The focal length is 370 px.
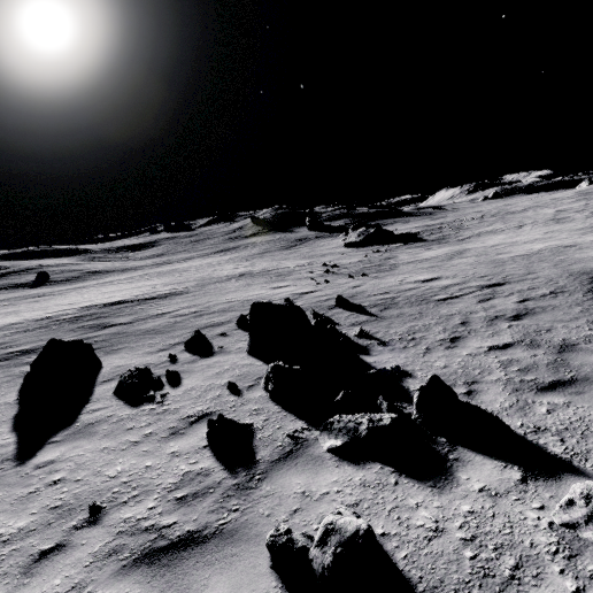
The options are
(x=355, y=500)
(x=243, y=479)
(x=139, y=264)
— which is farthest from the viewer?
(x=139, y=264)

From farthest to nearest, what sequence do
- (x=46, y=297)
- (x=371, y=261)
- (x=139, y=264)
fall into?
(x=139, y=264) → (x=46, y=297) → (x=371, y=261)

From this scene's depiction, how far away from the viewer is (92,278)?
4889 centimetres

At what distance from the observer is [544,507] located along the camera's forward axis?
11.5 ft

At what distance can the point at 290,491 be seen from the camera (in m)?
4.31

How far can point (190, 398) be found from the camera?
7.49m

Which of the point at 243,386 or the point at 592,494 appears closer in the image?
the point at 592,494

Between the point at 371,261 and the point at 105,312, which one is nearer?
the point at 105,312

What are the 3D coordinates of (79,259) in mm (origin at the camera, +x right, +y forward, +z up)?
(-44690, 78322, 7909)

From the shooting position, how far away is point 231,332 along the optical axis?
40.6ft

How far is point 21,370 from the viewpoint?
11.5 meters

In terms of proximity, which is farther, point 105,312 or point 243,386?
point 105,312

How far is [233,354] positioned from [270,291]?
9430 mm

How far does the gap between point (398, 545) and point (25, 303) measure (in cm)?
3387

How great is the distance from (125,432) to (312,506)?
3.85 metres

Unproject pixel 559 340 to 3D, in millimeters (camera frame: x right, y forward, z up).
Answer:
(5524, 7491, -919)

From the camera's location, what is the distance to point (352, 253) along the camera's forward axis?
115 ft

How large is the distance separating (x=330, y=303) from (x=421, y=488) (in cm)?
1047

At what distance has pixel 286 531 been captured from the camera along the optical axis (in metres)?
3.51

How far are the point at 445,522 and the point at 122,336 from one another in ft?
43.9

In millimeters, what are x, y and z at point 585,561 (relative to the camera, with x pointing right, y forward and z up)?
(2325, 2912, -2121)

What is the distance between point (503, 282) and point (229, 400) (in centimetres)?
1128

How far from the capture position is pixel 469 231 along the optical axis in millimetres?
35046
